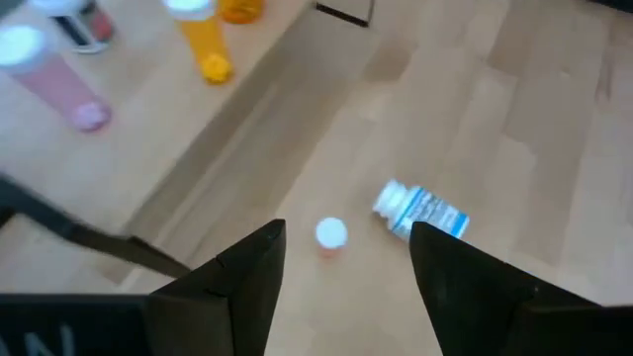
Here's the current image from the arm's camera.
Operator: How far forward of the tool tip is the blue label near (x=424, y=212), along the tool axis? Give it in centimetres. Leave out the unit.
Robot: 17.9
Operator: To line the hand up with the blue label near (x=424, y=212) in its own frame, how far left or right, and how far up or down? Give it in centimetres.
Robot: right 8.9 / down 7.6
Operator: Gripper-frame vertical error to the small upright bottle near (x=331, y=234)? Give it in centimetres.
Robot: down 8.0
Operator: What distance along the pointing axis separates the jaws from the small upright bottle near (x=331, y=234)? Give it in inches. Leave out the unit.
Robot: 5.6
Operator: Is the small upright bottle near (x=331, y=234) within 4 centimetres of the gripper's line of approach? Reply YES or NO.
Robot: NO
